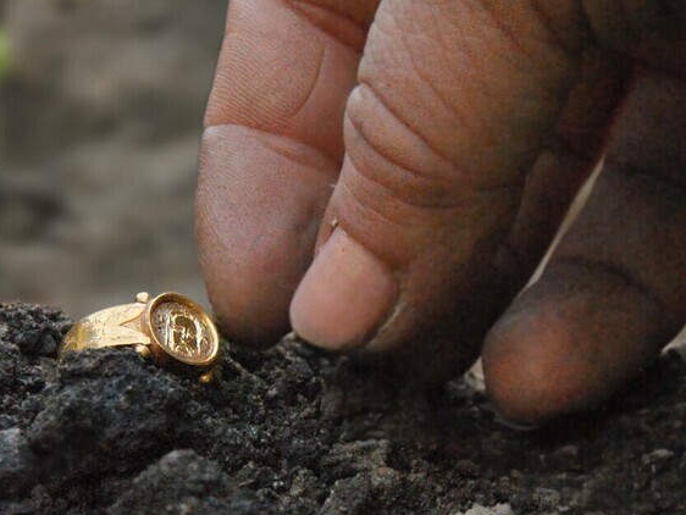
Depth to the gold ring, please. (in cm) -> Approximately 21.7 centimeters
